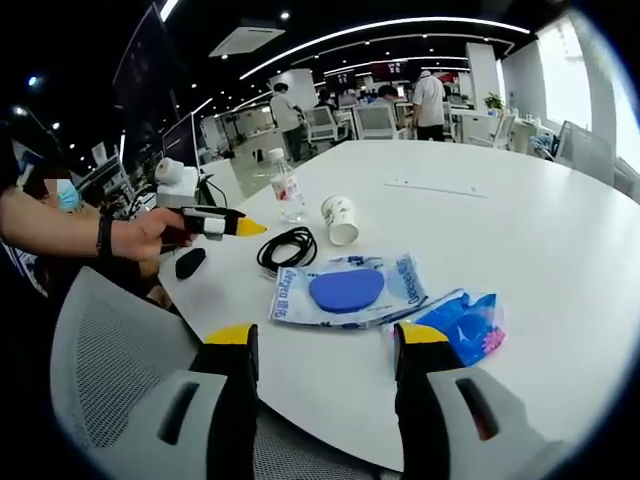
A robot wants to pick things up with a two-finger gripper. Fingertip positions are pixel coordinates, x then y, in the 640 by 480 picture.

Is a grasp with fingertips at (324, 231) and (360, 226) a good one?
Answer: Yes

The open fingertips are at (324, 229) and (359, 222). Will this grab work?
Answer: Yes

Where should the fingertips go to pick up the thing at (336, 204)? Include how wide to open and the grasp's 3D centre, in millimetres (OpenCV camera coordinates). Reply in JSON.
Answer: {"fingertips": [[320, 223], [361, 214]], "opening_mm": 80, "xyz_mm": [33, -33, 396]}

